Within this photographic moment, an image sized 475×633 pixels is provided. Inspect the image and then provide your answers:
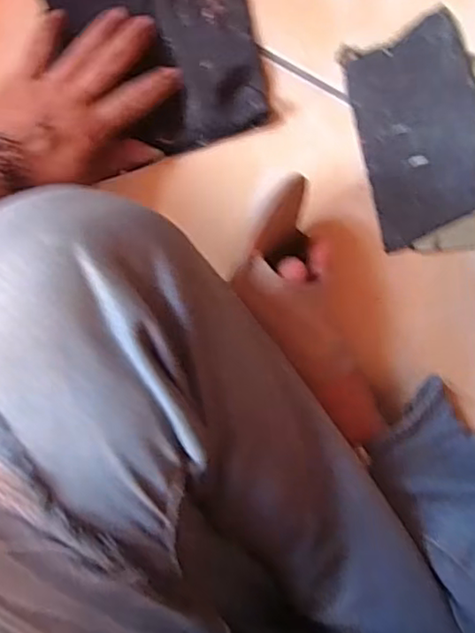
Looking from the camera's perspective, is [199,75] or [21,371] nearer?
[21,371]

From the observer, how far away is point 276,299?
363 mm

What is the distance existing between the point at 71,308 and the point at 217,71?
24.4 centimetres

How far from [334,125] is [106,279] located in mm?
262

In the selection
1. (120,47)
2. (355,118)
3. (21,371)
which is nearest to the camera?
(21,371)

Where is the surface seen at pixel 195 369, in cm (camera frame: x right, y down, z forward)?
(-1.8, 2.2, 26.6)

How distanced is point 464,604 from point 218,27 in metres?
0.422

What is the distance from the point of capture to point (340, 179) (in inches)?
17.51

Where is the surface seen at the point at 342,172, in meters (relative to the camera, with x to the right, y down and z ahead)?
(0.078, -0.107, 0.443)

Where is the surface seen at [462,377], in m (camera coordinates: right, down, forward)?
(0.179, 0.048, 0.494)

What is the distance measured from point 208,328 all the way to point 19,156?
17.5cm

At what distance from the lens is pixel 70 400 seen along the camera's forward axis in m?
0.245

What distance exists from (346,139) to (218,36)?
11.8cm

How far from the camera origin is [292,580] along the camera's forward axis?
1.269ft

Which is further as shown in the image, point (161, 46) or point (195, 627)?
point (161, 46)

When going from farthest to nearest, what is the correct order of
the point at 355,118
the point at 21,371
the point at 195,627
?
the point at 355,118 > the point at 195,627 > the point at 21,371

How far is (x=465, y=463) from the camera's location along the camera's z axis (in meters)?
0.458

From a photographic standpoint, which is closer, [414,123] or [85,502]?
[85,502]

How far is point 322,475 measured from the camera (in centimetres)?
35.7

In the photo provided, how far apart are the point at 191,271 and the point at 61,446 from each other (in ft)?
0.300

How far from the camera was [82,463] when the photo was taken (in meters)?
0.256

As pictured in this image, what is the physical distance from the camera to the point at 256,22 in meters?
0.417

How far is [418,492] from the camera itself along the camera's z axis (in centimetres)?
43.4
